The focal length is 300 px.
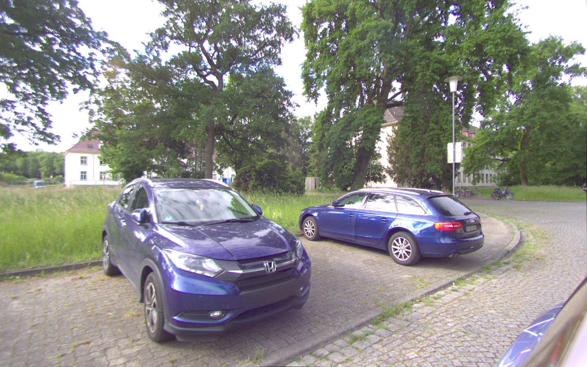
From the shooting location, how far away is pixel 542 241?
8416 millimetres

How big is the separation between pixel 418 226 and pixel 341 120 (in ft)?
60.6

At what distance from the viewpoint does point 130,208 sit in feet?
13.9

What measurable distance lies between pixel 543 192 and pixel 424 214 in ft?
104

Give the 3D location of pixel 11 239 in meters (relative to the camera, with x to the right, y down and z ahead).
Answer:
(-5.01, 1.04, 5.46)

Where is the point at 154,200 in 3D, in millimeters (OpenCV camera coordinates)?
(-1674, 246, 3754)

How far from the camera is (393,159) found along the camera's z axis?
43145mm

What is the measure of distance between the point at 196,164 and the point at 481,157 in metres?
43.3

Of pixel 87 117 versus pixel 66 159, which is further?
pixel 66 159

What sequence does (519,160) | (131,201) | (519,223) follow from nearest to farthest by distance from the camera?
(131,201) < (519,223) < (519,160)

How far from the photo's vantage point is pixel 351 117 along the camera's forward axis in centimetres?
2238

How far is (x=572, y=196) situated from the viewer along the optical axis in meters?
27.4

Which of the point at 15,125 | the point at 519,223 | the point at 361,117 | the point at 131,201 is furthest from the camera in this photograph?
the point at 15,125

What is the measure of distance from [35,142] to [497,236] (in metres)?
29.9

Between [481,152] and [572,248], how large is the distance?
4823 cm

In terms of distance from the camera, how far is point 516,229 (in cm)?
970

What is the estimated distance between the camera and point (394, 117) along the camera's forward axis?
177 feet

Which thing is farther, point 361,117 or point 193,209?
point 361,117

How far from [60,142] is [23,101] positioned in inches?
135

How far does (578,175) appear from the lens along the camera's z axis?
5331 centimetres

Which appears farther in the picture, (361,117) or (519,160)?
(519,160)

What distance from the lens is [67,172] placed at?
3135 inches

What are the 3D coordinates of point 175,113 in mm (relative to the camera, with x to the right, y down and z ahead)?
(-7920, -4402, 21051)
